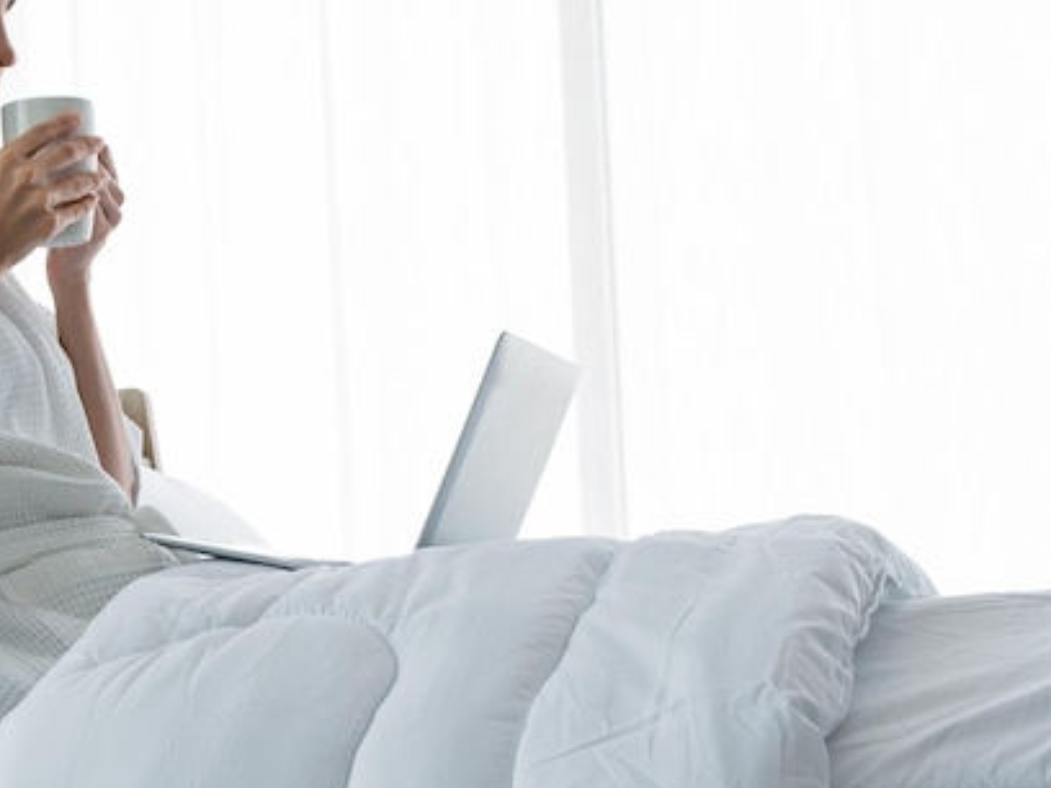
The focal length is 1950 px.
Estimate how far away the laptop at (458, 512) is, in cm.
158.9
